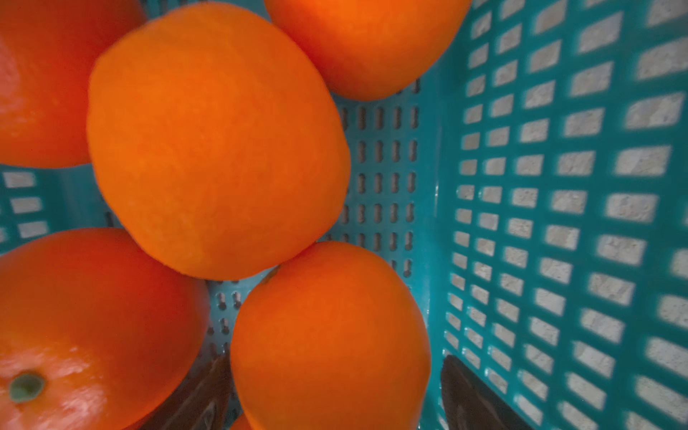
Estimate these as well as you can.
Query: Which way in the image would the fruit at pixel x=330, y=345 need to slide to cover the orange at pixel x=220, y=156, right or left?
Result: left
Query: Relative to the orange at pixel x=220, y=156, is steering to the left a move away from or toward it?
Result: toward
